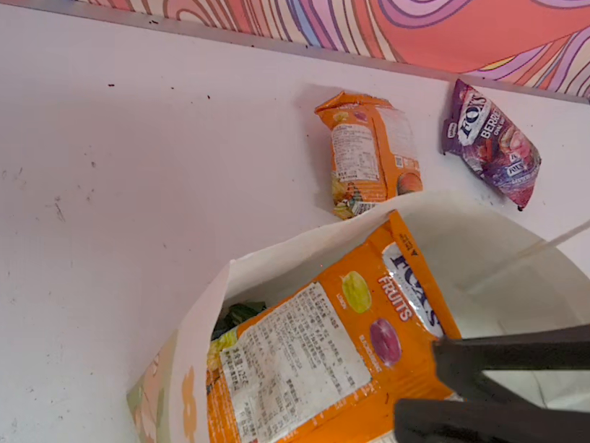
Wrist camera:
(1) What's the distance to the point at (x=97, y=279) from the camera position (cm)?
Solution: Approximately 40.2 centimeters
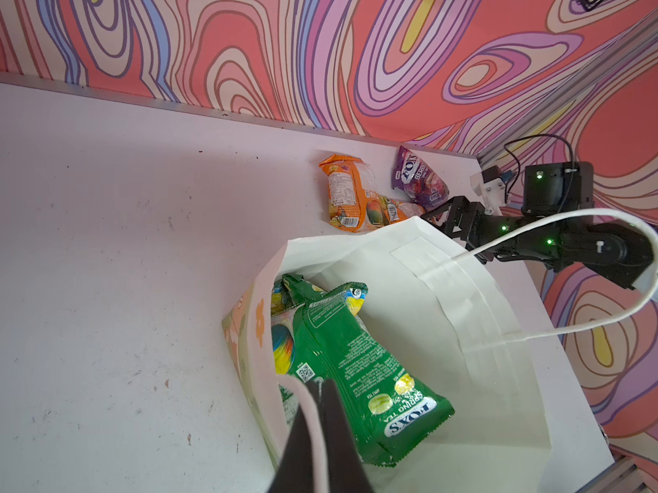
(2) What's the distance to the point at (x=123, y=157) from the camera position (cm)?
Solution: Approximately 39.9 centimeters
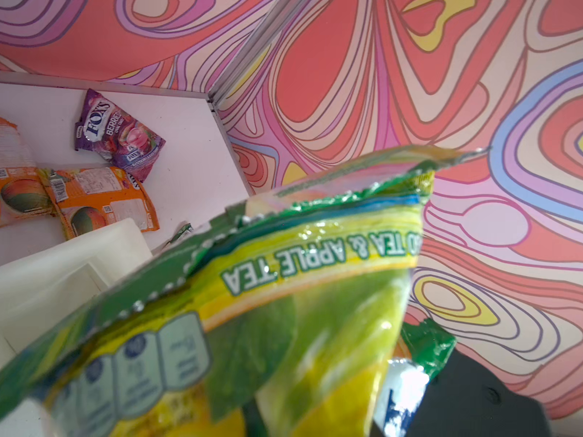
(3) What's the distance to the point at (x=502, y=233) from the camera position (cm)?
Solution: Approximately 47.6 centimeters
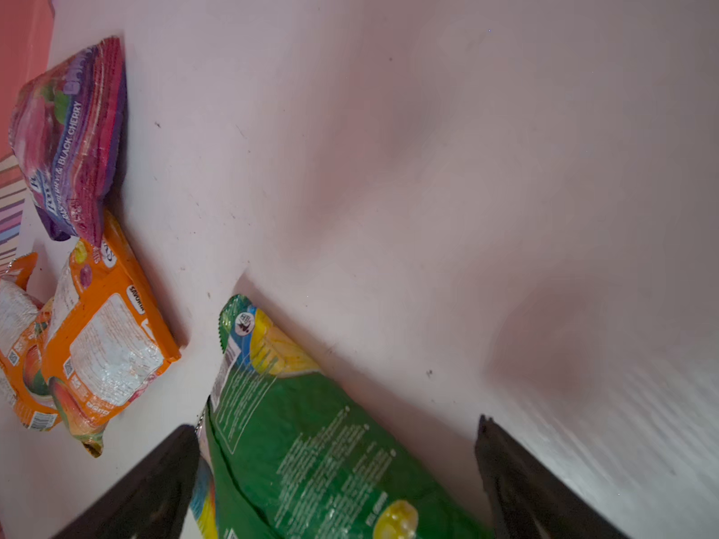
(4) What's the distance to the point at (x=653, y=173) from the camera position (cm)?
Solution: Approximately 9.1 centimeters
